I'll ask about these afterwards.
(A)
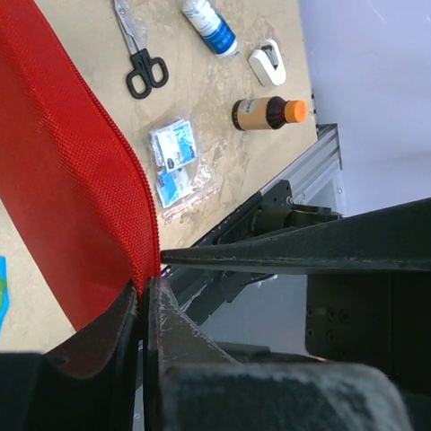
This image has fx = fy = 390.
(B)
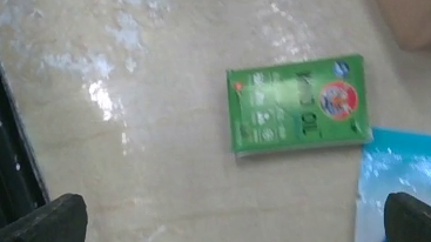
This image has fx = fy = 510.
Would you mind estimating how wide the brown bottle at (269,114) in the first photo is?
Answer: 1.6 inches
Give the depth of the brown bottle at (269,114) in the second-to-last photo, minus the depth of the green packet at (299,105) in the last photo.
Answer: 12.2 inches
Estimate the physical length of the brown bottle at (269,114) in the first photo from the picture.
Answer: 4.2 inches
